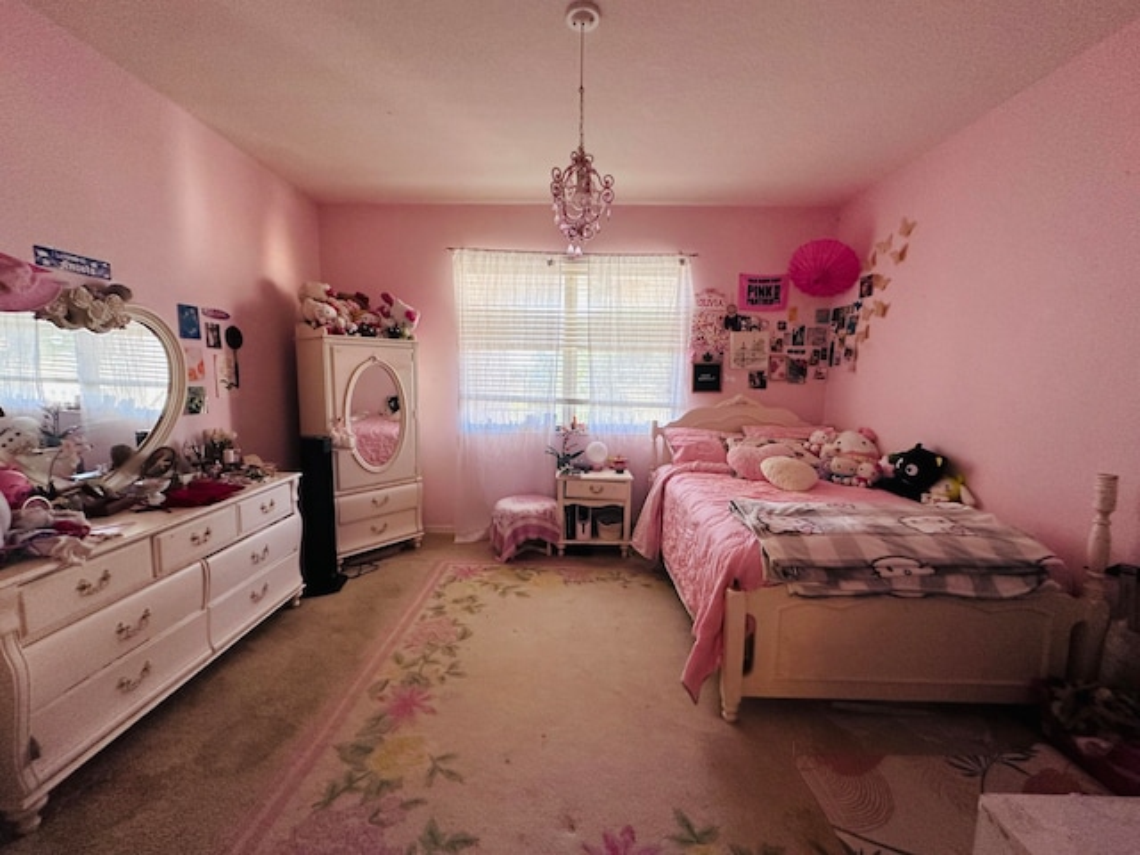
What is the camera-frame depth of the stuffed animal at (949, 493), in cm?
242.2
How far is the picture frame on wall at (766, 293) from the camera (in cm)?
362.7
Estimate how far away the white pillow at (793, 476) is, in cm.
277.7
